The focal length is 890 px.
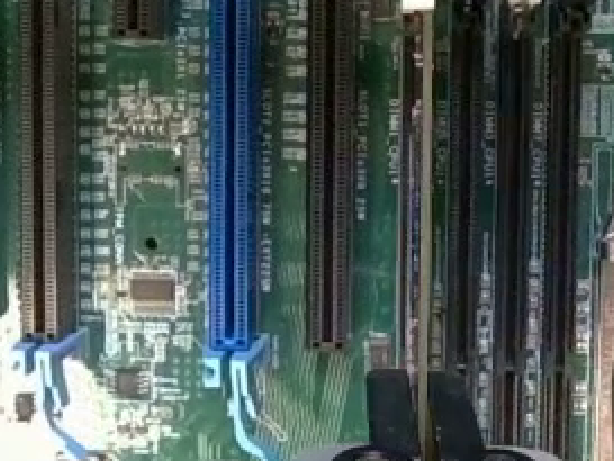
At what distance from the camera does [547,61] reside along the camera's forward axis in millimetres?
180

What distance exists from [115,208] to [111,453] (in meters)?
0.055

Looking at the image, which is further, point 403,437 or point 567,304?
point 567,304

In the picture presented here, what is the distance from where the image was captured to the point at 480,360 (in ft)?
0.631

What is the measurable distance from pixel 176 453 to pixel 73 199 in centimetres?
6.1

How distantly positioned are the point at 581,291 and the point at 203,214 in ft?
0.272

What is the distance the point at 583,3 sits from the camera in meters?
0.165

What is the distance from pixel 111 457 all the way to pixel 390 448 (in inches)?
4.18

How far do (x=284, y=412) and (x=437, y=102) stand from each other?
76 mm

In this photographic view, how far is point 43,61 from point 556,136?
10.8cm

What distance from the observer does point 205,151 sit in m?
0.194

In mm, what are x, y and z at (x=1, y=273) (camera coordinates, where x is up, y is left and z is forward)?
(-9, 68, 203)

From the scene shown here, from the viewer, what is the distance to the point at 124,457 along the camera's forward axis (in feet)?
0.679

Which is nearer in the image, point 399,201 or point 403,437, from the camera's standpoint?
point 403,437

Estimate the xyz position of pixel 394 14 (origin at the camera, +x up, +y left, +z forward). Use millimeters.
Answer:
(46, -19, 184)

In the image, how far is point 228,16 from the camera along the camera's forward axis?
7.03 inches

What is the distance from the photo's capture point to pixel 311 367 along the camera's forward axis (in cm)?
19.9

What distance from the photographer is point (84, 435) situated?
207 mm

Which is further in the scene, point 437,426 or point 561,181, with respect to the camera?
point 561,181

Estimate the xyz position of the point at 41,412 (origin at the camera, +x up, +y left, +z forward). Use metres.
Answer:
(-0.037, 0.054, 0.190)

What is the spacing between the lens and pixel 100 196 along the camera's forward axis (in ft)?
0.649
